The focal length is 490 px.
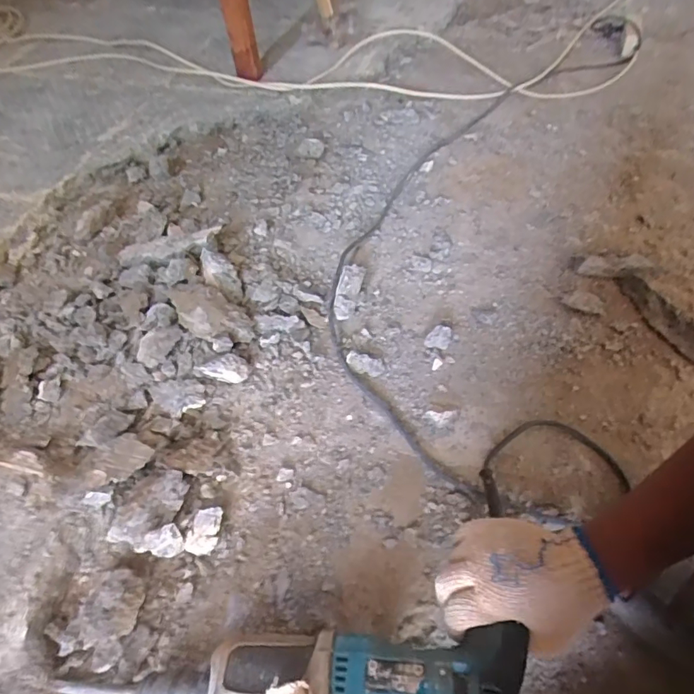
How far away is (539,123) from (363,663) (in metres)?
1.187

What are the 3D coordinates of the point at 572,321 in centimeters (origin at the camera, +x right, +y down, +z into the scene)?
(36.0, -4.1, 77.8)

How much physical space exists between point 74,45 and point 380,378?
149.6 centimetres

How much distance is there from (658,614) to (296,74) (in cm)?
147.0

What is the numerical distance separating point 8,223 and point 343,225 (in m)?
0.640

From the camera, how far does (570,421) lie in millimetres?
667

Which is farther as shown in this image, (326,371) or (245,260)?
(245,260)

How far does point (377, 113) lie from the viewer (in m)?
1.203

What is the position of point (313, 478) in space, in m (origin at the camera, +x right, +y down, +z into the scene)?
(-0.044, 0.170, 0.629)

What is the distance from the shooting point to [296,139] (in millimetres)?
1136

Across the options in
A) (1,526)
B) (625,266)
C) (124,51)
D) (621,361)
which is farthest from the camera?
(124,51)

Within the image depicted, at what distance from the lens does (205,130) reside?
3.752ft

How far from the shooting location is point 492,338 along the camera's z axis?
0.765 metres

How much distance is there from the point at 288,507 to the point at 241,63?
3.738 ft

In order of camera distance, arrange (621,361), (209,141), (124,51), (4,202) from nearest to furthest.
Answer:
1. (621,361)
2. (4,202)
3. (209,141)
4. (124,51)

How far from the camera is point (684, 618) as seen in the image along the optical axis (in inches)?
18.36

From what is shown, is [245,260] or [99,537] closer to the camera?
[99,537]

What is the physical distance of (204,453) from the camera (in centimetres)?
61.4

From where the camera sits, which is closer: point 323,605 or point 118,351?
point 323,605

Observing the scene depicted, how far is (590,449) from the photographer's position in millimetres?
639

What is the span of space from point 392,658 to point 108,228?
2.910 feet

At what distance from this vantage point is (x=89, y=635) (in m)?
0.505

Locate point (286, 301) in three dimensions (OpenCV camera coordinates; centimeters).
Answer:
(-9.9, -7.5, 79.9)
